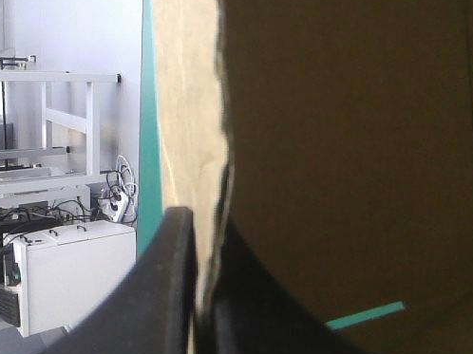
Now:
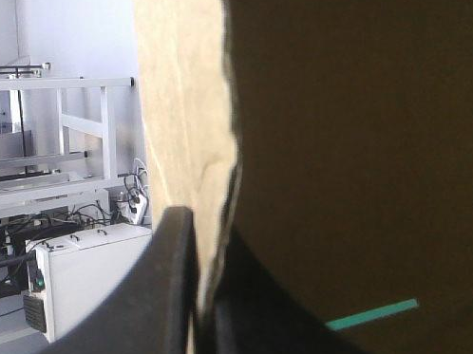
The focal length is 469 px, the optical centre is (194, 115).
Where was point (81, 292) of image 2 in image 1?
[57, 288]
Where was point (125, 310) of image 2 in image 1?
on the gripper
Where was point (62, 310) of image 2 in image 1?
[37, 305]
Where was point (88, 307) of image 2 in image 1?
[64, 302]
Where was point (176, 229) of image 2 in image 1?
on the gripper
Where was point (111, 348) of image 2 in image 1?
on the gripper
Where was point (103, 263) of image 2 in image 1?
[81, 259]
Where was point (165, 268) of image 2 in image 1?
on the gripper
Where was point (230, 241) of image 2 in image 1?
on the gripper
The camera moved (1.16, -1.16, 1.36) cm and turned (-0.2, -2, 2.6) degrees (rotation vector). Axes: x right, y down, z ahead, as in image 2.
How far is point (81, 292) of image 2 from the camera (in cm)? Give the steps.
In image 1: (57, 288)
Lens distortion: small
Without the rotation = (57, 288) rotated by (0.2, 2, -2.6) degrees = (83, 290)
Disparity in x = 83 − 81 = 2 px, too small to triangulate
Estimated depth ≈ 364.5 cm
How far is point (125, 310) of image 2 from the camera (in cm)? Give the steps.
In image 1: it moves with the camera, so can't triangulate
Estimated depth ≈ 7.2 cm
